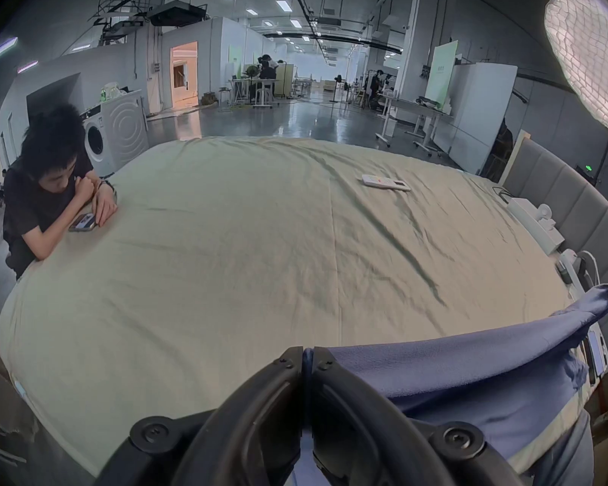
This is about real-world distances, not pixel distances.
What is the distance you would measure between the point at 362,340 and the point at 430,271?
203 mm

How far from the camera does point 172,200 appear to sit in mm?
476

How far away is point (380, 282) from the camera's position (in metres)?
0.33

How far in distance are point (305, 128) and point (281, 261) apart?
3.29 metres

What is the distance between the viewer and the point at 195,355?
22.1 cm

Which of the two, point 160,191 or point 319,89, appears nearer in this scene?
point 160,191

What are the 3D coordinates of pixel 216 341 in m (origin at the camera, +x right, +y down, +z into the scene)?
(-0.113, 0.123, 0.239)

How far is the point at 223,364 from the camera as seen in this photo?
8.60 inches

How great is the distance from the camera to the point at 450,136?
286.7 cm

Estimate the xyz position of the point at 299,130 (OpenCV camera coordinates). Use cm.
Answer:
(-9.1, -174.4, 303.5)

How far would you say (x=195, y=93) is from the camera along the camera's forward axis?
5253 mm

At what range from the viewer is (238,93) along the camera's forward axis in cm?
504.5

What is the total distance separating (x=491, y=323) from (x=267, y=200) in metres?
0.53

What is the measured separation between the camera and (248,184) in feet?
1.77

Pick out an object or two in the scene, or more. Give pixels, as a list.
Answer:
- person (47, 196)

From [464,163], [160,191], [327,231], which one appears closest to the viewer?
[327,231]

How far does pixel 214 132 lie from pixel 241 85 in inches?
133.14
